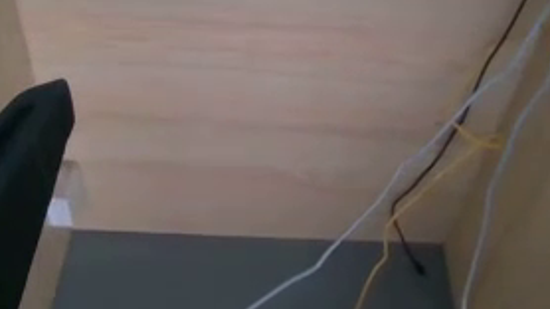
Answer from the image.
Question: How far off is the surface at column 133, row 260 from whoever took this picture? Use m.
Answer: It's 1.221 m away.

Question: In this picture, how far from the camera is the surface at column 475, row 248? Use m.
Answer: Roughly 1.148 m from the viewpoint.

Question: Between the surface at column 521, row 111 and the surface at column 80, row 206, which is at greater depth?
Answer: The surface at column 80, row 206 is more distant.

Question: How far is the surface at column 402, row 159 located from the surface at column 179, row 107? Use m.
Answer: My estimate is 0.396 m.

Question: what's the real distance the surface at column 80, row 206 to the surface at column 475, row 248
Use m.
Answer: 0.726 m

